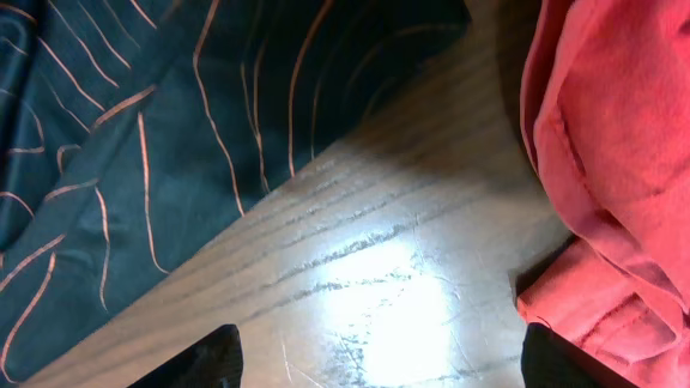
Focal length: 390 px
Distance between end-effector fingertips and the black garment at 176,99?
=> 0.099 meters
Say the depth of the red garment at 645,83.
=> 0.108 meters
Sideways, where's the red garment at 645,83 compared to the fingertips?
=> 0.074 meters right
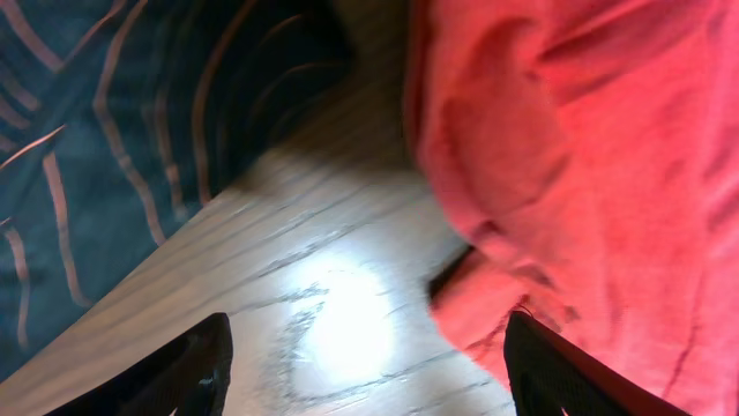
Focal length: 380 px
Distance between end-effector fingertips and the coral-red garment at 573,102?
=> 0.107 meters
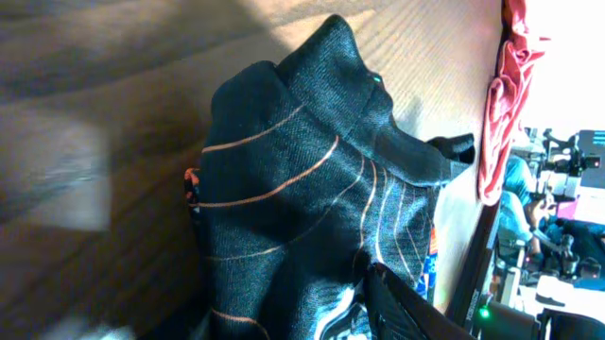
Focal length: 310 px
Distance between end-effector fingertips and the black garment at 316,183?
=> 0.040 meters
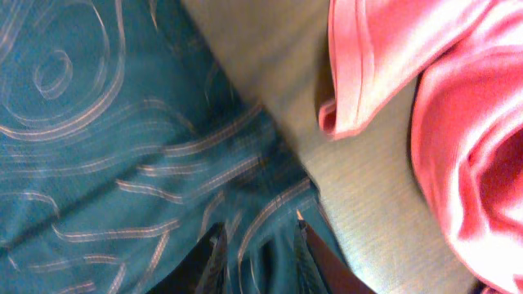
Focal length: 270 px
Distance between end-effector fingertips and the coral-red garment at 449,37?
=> 0.139 meters
